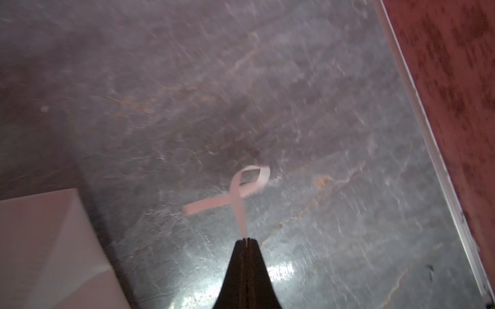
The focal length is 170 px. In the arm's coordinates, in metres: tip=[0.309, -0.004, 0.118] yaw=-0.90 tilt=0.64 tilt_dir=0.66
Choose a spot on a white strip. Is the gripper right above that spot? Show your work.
White strip: pixel (235, 192)
Where the gripper would land: (245, 215)
Error right in the picture ≈ -0.011 m
Error up in the picture ≈ 0.024 m
Picture right, in the arm's axes = (cos(yaw), sin(yaw)) = (cos(-0.90), sin(-0.90)) = (0.622, -0.783)
Picture up, in the arm's axes = (-sin(yaw), cos(yaw)) = (0.783, 0.622)
Move = error right × picture right + error up × picture up = -0.011 × (0.622, -0.783) + 0.024 × (0.783, 0.622) = (0.012, 0.024) m
Goal = tip + move = (0.309, -0.004) + (0.012, 0.024) = (0.321, 0.020) m
Distance to move = √(0.012² + 0.024²) = 0.027 m
Lined up (within 0.02 m)? 0.027 ≥ 0.02, so no
